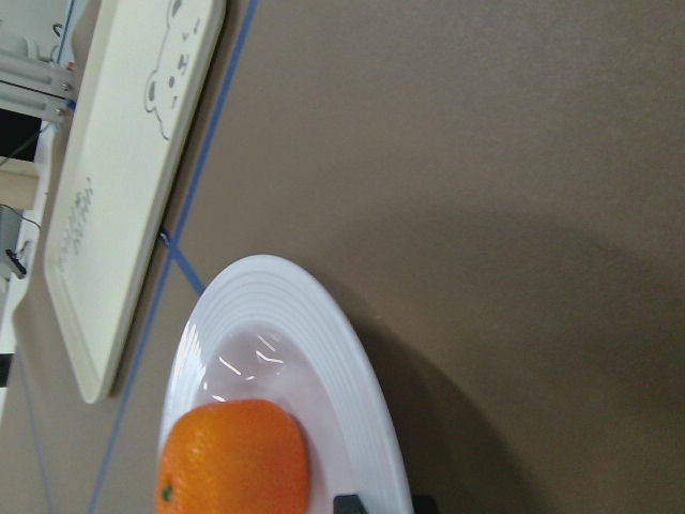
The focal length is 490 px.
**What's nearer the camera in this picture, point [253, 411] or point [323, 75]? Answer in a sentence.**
Point [253, 411] is closer.

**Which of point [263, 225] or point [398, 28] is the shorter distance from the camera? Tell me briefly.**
Looks like point [398, 28].

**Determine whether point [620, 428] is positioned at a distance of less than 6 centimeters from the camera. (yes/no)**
No

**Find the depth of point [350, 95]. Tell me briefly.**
Close to 22.4 centimeters.

